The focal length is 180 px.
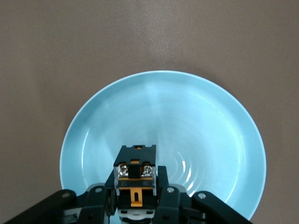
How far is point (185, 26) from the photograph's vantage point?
16.1 centimetres

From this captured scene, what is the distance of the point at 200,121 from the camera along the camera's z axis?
170mm

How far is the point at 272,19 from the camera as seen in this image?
0.159 meters

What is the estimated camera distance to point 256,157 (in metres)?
0.163

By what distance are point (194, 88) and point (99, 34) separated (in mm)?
99

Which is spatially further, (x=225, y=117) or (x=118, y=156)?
(x=225, y=117)

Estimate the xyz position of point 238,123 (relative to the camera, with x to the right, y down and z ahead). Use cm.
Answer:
(7.9, 0.9, 16.3)

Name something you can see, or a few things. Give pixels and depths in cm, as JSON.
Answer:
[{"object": "orange switch", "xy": [136, 179], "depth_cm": 12.0}, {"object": "blue plate", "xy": [219, 140], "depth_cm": 17.1}]

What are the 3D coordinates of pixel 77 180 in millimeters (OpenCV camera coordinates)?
(-72, 64, 175)

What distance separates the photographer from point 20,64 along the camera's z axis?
16.8 centimetres

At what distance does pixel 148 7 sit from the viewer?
159 mm

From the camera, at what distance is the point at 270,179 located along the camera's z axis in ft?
0.603

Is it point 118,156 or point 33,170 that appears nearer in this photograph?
point 118,156

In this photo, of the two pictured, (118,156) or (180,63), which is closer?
(118,156)

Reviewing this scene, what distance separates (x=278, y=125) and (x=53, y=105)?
0.220m

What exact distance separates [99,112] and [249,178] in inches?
6.06

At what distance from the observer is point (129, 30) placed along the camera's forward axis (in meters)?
0.162

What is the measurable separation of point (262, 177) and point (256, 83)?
86mm
